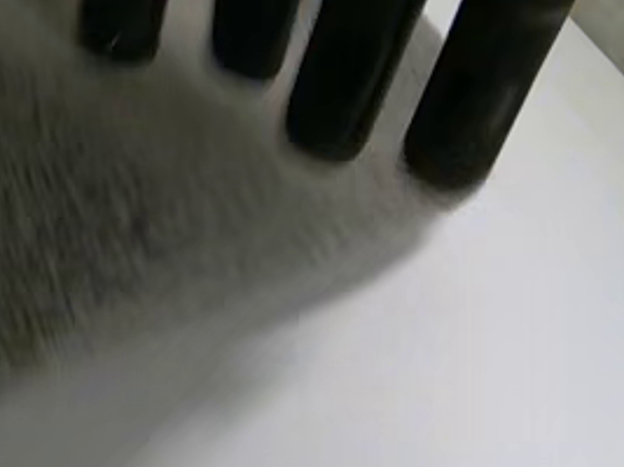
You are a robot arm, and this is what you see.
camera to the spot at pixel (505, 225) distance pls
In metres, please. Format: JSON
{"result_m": 0.349}
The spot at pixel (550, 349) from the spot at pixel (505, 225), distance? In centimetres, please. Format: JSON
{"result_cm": 5.4}
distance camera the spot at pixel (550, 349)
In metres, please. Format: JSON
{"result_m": 0.313}
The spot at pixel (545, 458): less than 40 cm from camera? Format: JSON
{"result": true}
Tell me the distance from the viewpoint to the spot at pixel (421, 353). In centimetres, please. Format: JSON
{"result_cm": 25.9}
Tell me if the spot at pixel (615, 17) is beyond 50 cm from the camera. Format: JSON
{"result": true}
